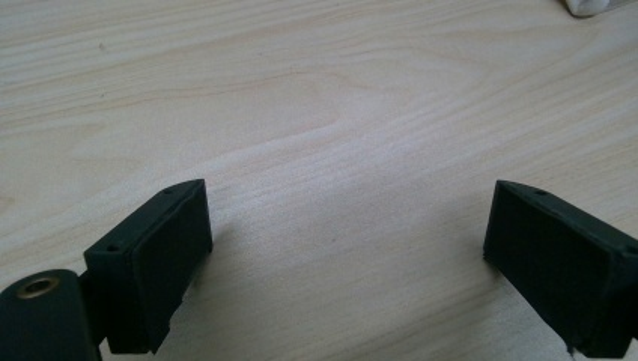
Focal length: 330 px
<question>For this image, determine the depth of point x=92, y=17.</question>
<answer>15.4 centimeters</answer>
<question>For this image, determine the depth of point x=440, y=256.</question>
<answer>10.3 centimeters</answer>
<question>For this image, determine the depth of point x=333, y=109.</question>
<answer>12.9 centimeters</answer>
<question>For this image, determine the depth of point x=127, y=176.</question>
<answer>11.7 centimeters</answer>
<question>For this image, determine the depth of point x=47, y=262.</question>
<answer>10.3 centimeters</answer>
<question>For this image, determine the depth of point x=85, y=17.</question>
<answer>15.5 centimeters</answer>
